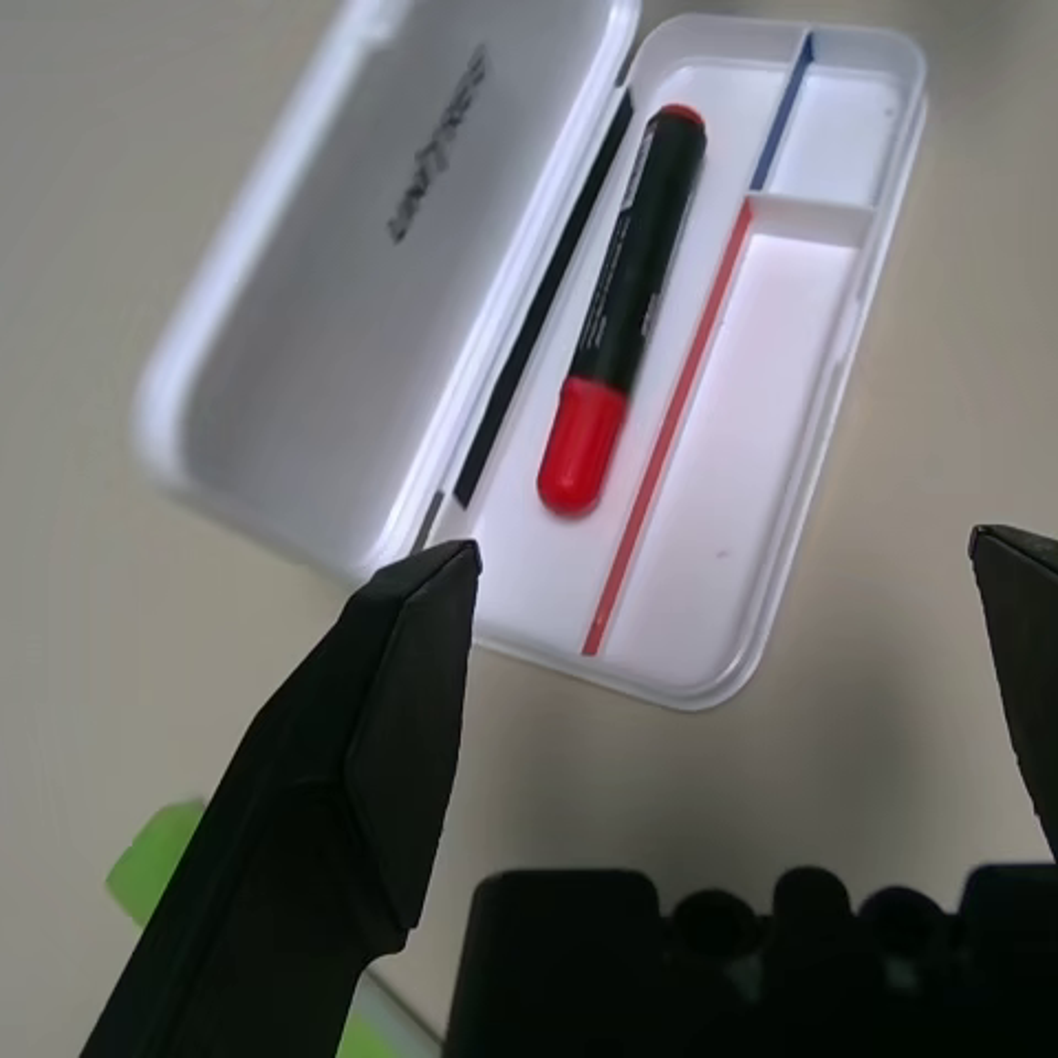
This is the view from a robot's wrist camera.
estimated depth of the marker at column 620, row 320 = 22.9 centimetres
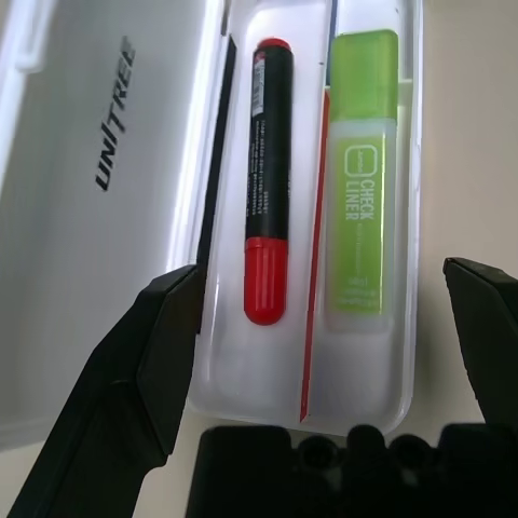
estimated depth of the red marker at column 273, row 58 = 18.6 centimetres
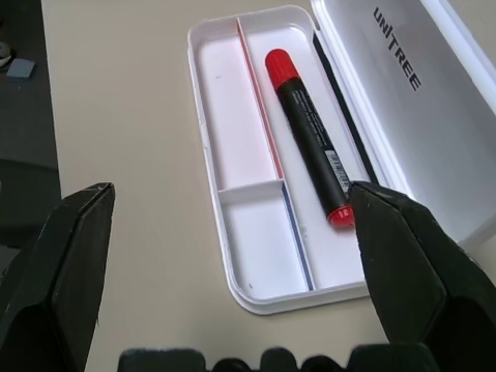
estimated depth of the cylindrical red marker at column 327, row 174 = 21.4 centimetres
